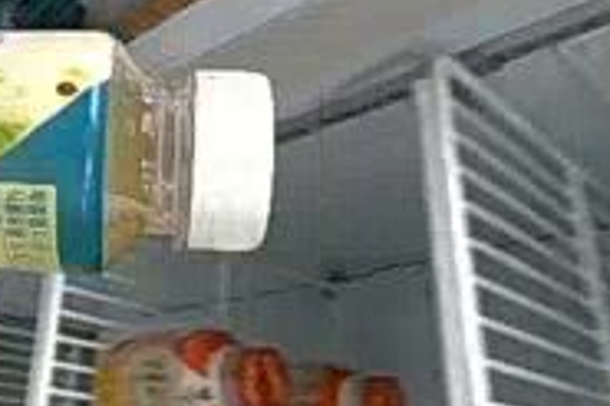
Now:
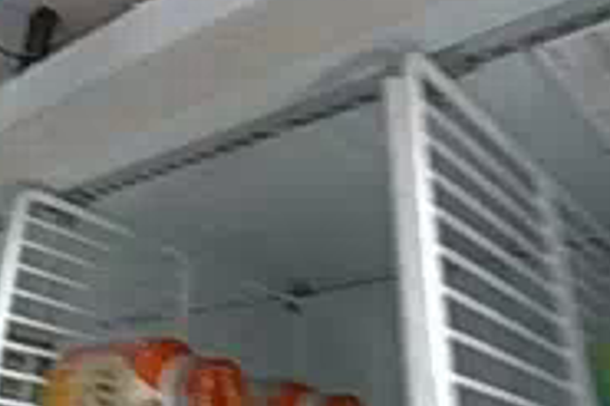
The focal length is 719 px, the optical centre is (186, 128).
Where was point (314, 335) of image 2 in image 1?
[351, 319]
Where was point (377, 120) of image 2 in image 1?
[409, 116]
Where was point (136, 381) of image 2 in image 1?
[186, 370]
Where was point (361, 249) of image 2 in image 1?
[394, 235]
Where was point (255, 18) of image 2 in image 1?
[288, 26]
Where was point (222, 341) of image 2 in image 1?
[259, 327]
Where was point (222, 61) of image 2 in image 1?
[257, 66]
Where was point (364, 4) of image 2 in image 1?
[392, 10]
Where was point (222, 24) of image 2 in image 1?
[257, 33]
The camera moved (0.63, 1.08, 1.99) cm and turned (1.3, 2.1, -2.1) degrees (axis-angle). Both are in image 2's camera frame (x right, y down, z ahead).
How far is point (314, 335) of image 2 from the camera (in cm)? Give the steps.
Match in image 1: (351, 319)
Lens distortion: small
With the camera's turn undone = (351, 319) rotated by (-1.3, -2.1, 2.1) degrees = (317, 341)
Parallax in y = 341 − 335 = 6 px, too small to triangulate
Depth ≈ 67.0 cm
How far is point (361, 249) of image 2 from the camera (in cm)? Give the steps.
Match in image 1: (394, 235)
Lens distortion: small
With the camera's turn undone = (394, 235) rotated by (-1.3, -2.1, 2.1) degrees = (362, 258)
Parallax in y = 258 − 249 = 9 px, too small to triangulate
Depth ≈ 57.4 cm
